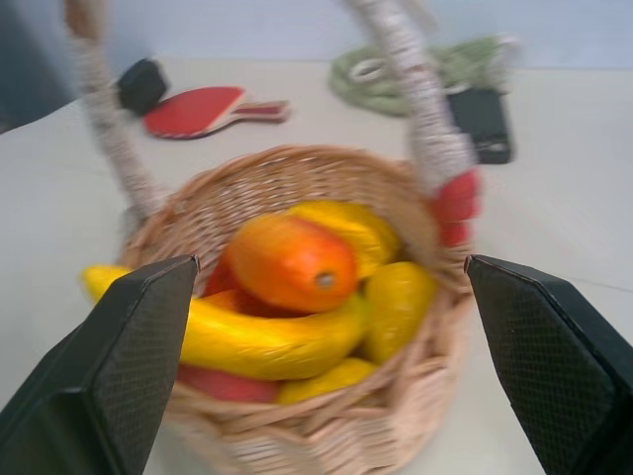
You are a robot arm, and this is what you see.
Question: The spot at pixel x=243, y=298 is less than 10 cm from camera, true?
(A) Yes (B) No
Answer: B

Question: how far away is the spot at pixel x=149, y=250 from the spot at pixel x=237, y=382
(A) 20.9 cm (B) 43.2 cm (C) 10.2 cm (D) 89.0 cm
Answer: C

Question: Which of the two, the spot at pixel x=315, y=257 or the spot at pixel x=519, y=415, is further from the camera?
(A) the spot at pixel x=315, y=257 (B) the spot at pixel x=519, y=415
Answer: A

Question: If I'm looking through this camera, how far away is the spot at pixel x=285, y=453?
(A) 7.5 cm (B) 15.1 cm
Answer: B

Question: Which one is less deep in the scene, the spot at pixel x=149, y=250 or the spot at pixel x=237, y=382?
(A) the spot at pixel x=149, y=250 (B) the spot at pixel x=237, y=382
Answer: B

Question: distance from camera to the spot at pixel x=277, y=320?
(A) 5.2 cm (B) 10.4 cm (C) 21.2 cm (D) 2.5 cm
Answer: C

